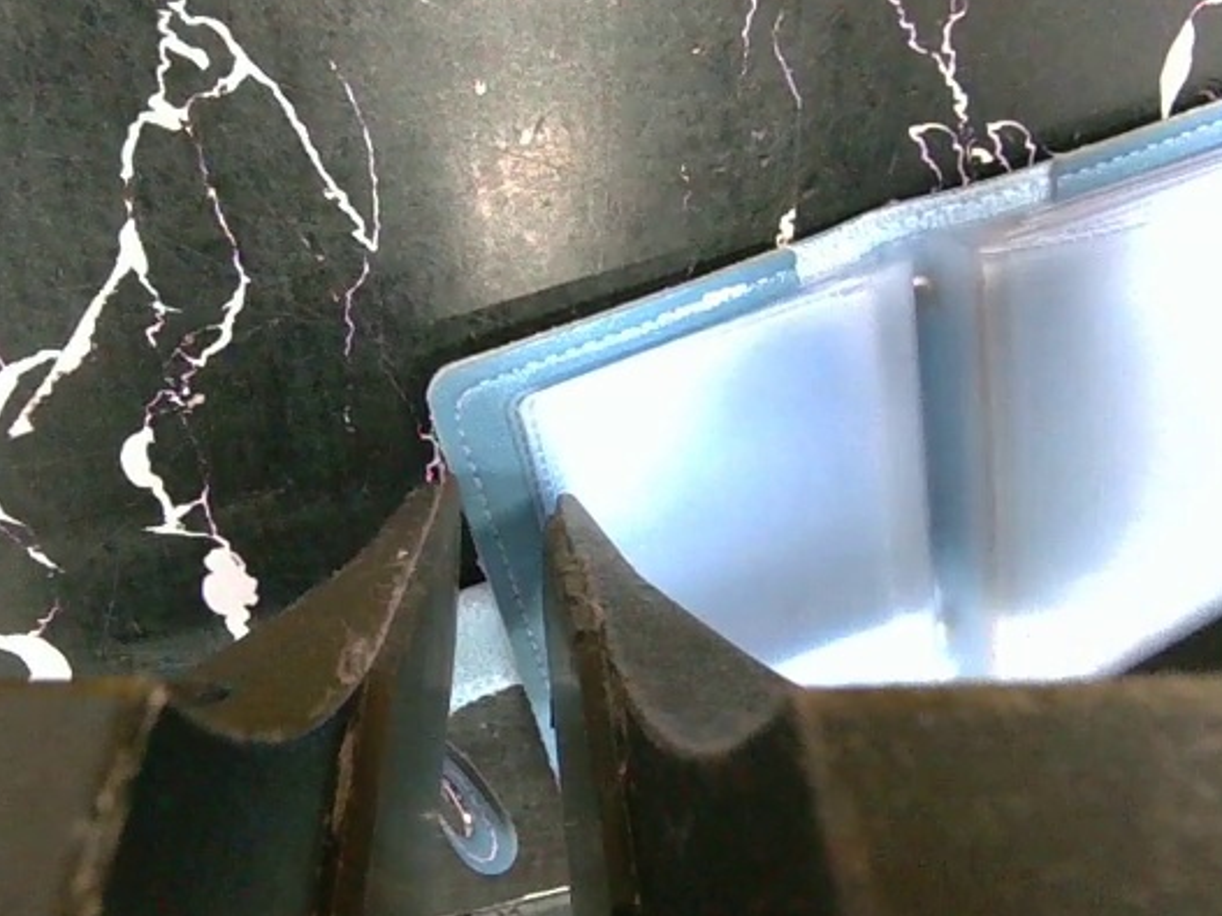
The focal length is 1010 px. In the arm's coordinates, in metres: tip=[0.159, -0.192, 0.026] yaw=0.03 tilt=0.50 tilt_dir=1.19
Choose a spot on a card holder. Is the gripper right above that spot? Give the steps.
Card holder: pixel (935, 441)
Where the gripper would land: (484, 480)
Offset right in the picture ≈ 0.079 m
Offset up in the picture ≈ -0.001 m
Picture right, in the arm's axes = (cos(yaw), sin(yaw)) = (cos(0.03), sin(0.03)) = (1.000, 0.030)
Picture up, in the arm's axes = (-sin(yaw), cos(yaw)) = (-0.030, 1.000)
Move = offset right × picture right + offset up × picture up = 0.079 × (1.000, 0.030) + (-0.001) × (-0.030, 1.000) = (0.079, 0.001) m
New position = tip + move = (0.159, -0.192) + (0.079, 0.001) = (0.238, -0.191) m
Length of the move = √(0.079² + 0.001²) = 0.079 m
Lined up (within 0.02 m)? 0.079 ≥ 0.02, so no
